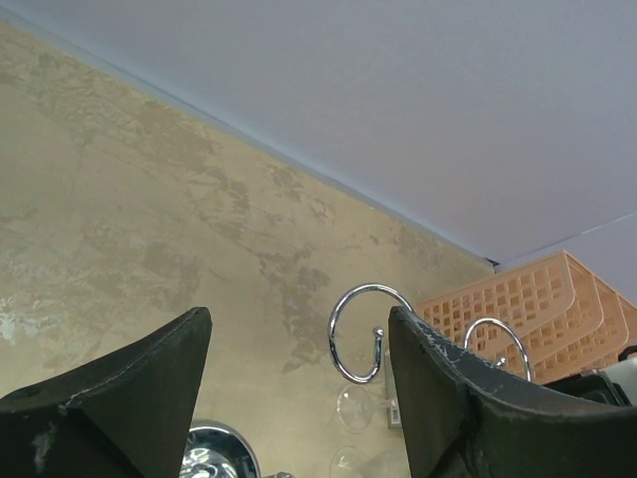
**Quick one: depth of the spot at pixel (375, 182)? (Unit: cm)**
78.4 cm

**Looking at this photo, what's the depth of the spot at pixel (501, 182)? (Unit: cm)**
76.5 cm

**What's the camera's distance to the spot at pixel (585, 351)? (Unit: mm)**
631 mm

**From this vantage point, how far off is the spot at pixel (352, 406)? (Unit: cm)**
58.4 cm

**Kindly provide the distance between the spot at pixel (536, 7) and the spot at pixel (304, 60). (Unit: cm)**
29.2 cm

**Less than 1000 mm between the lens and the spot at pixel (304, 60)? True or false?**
true

